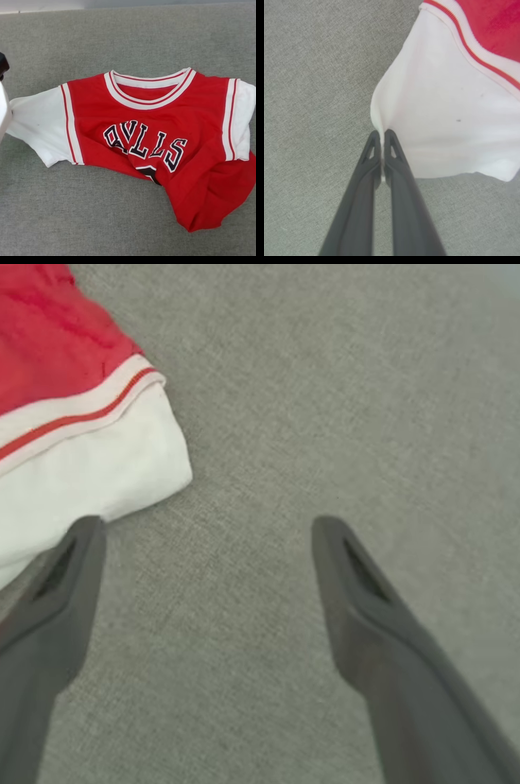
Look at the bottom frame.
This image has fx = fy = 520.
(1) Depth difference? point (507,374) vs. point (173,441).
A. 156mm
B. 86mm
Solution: B.
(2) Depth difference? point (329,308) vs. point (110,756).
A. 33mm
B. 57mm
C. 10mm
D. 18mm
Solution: B.
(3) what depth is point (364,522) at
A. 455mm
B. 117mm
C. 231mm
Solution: C.
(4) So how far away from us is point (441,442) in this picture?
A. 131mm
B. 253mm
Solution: B.
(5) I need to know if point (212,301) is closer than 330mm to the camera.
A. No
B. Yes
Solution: B.
